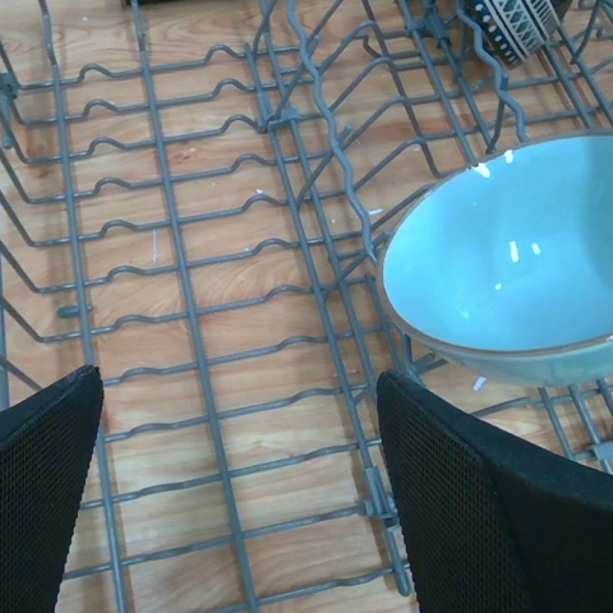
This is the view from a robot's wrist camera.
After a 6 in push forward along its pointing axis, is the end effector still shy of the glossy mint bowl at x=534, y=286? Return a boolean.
false

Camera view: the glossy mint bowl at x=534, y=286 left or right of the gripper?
right

